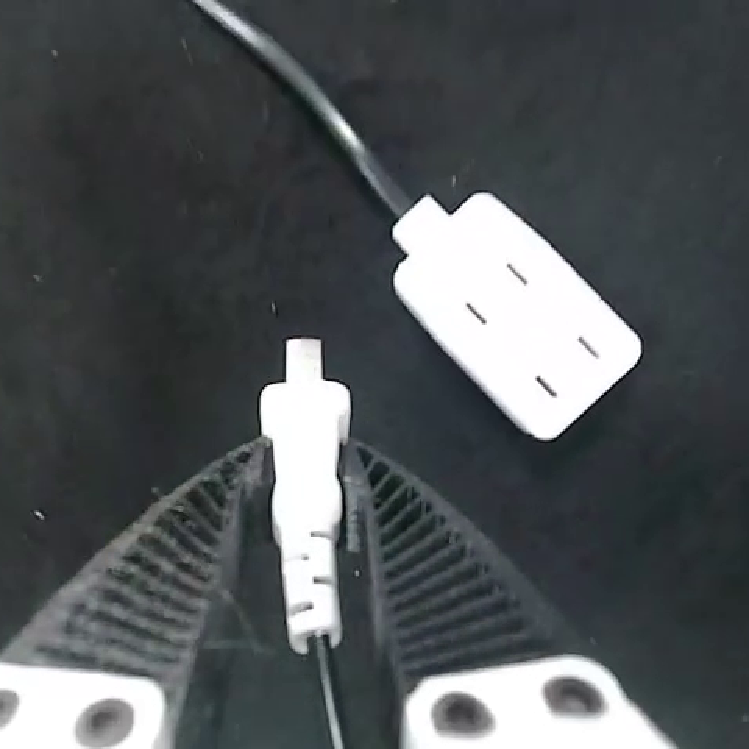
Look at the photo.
If I put my fingers on the left side of the white outlet socket, from the camera's view, are they between the white outlet socket and the white two-prong plug?
yes
If some code reports x(the white two-prong plug) < x(the white outlet socket) for this photo, which way across the image, left or right, does its x-axis run?
right
